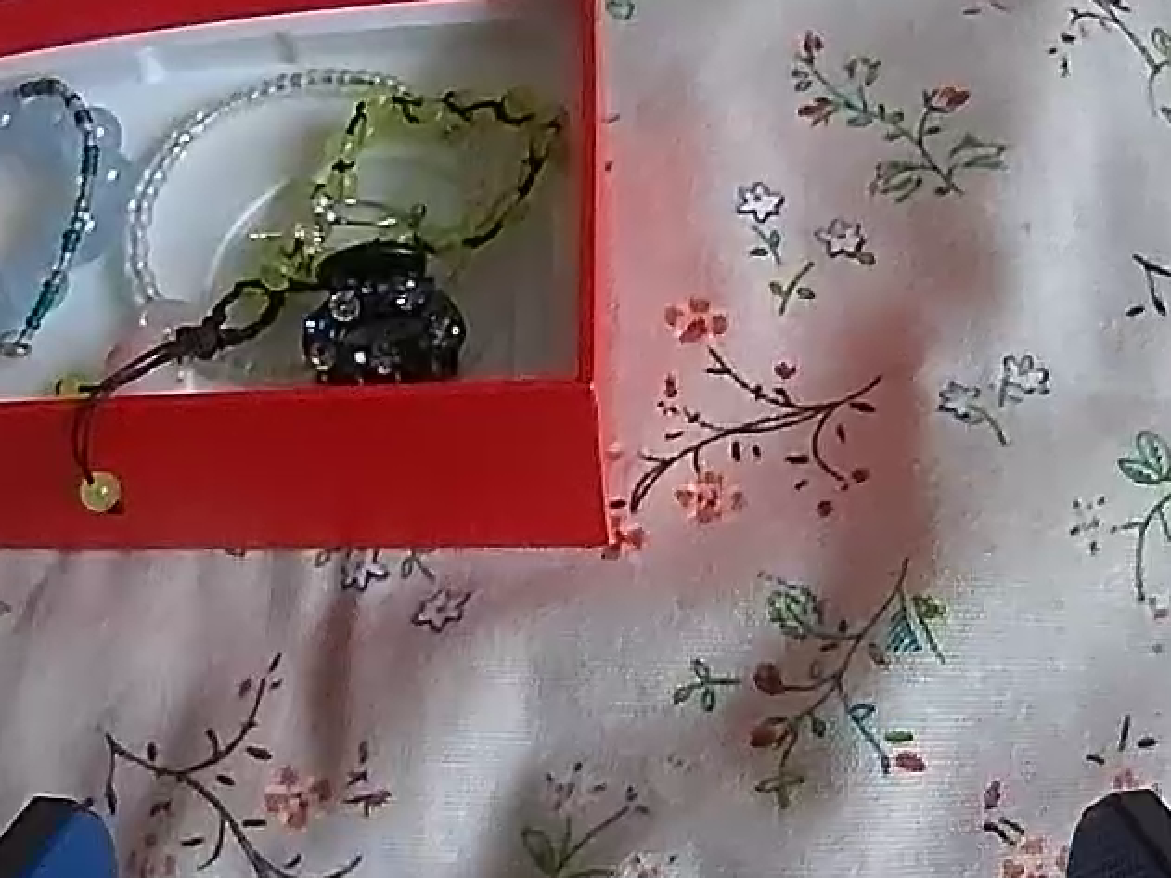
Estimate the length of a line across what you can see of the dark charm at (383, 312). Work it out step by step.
Actual size ≈ 2.3 cm
Opposite edges: (307, 312), (461, 312)
Size in the image = 461 - 307 = 154 px
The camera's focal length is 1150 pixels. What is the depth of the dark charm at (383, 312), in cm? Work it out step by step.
Depth = focal length * actual size / size in the image = 1150 * 2.3 / 154 = 17.2 cm
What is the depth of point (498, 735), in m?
0.18
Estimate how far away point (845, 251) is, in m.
0.22
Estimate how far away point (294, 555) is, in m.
0.20
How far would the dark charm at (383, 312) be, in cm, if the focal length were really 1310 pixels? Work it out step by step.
Depth = focal length * actual size / size in the image = 1310 * 2.3 / 154 = 19.6 cm
